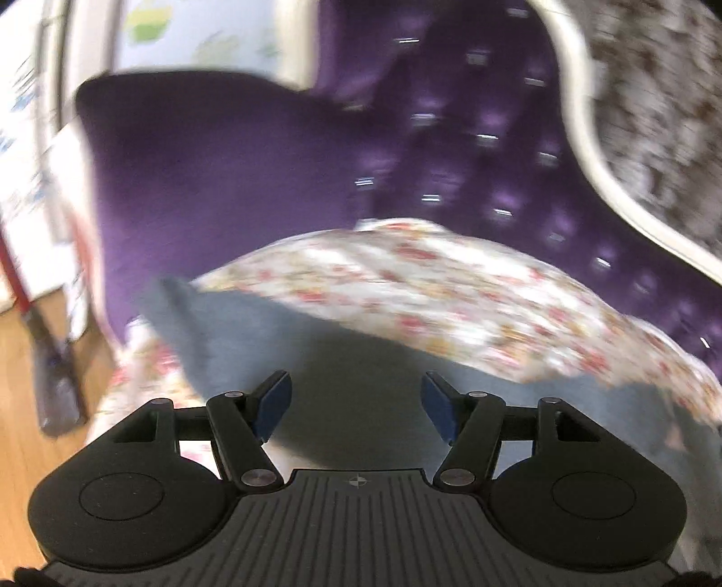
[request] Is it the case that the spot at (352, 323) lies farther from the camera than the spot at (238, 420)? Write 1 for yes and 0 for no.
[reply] 1
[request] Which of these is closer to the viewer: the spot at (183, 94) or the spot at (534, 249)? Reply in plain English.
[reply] Weighing the spot at (183, 94) against the spot at (534, 249) for camera distance, the nearer is the spot at (183, 94).
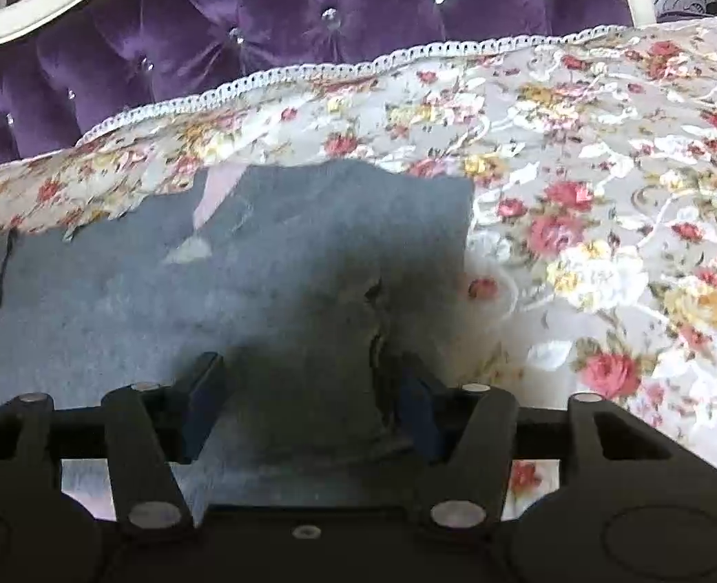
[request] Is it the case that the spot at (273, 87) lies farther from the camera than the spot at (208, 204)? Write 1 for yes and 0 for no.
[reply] 1
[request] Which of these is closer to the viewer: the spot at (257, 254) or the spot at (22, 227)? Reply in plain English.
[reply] Weighing the spot at (257, 254) against the spot at (22, 227) for camera distance, the nearer is the spot at (257, 254).
